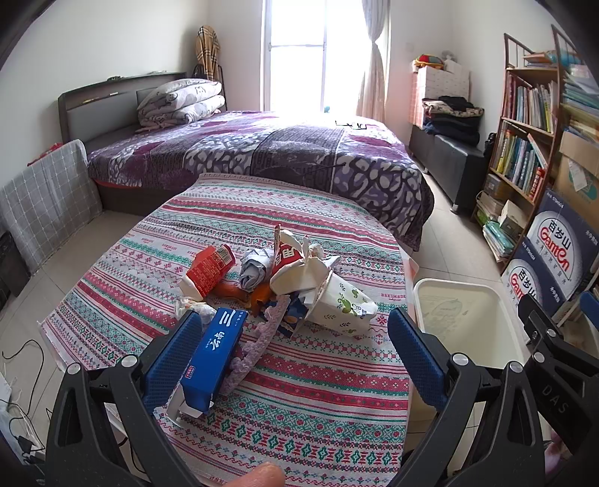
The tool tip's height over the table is 0.159 meters.
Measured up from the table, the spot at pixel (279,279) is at 0.055 meters.
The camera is 0.269 meters above the table.
